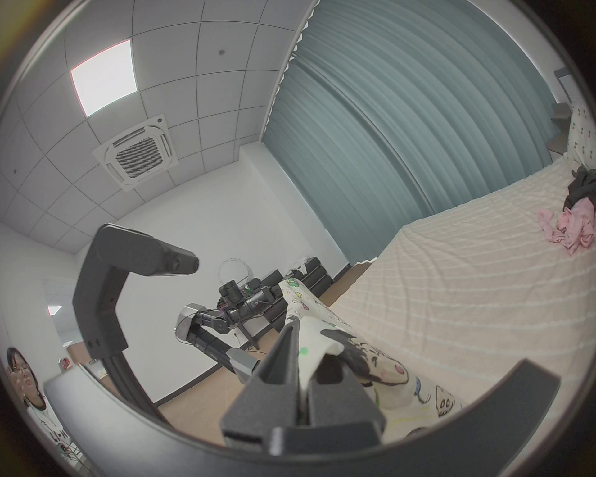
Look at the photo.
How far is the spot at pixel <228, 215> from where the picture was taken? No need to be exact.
8 feet.
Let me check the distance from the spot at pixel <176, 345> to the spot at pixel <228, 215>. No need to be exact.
7 feet.
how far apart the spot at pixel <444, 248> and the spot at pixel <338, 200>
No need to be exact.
5 feet.
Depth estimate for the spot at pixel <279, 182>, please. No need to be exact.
9 feet.
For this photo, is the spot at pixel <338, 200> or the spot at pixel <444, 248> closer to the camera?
The spot at pixel <444, 248>.
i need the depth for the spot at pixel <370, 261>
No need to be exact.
8 feet.
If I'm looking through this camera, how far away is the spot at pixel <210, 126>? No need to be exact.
6 feet.
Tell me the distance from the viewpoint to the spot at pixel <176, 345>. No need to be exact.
6 feet.
